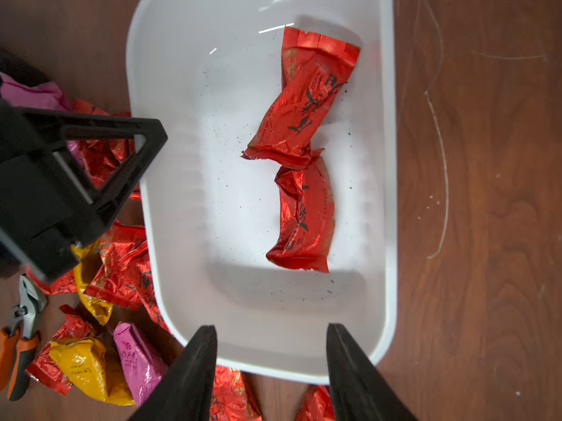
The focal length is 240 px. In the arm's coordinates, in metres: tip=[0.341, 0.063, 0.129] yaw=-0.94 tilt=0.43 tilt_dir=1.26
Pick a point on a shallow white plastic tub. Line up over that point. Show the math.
Shallow white plastic tub: pixel (204, 43)
Where the gripper would land: (308, 259)
Error right in the picture ≈ -0.090 m
Error up in the picture ≈ 0.163 m
Picture right, in the arm's axes = (cos(yaw), sin(yaw)) = (cos(-0.94), sin(-0.94)) = (0.590, -0.808)
Picture up, in the arm's axes = (-sin(yaw), cos(yaw)) = (0.808, 0.590)
Move = error right × picture right + error up × picture up = -0.090 × (0.590, -0.808) + 0.163 × (0.808, 0.590) = (0.079, 0.169) m
Target = tip + move = (0.341, 0.063) + (0.079, 0.169) = (0.420, 0.232) m
Length of the move = √(0.079² + 0.169²) = 0.187 m
Lined up before the move (within 0.02 m)? 0.187 ≥ 0.02, so no
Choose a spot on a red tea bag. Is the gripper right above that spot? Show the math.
Red tea bag: pixel (306, 198)
Where the gripper would land: (308, 259)
Error right in the picture ≈ -0.001 m
Error up in the picture ≈ 0.046 m
Picture right, in the arm's axes = (cos(yaw), sin(yaw)) = (cos(-0.94), sin(-0.94)) = (0.590, -0.808)
Picture up, in the arm's axes = (-sin(yaw), cos(yaw)) = (0.808, 0.590)
Move = error right × picture right + error up × picture up = -0.001 × (0.590, -0.808) + 0.046 × (0.808, 0.590) = (0.037, 0.028) m
Target = tip + move = (0.341, 0.063) + (0.037, 0.028) = (0.378, 0.091) m
Length of the move = √(0.037² + 0.028²) = 0.046 m
Lined up (within 0.02 m)? 0.046 ≥ 0.02, so no
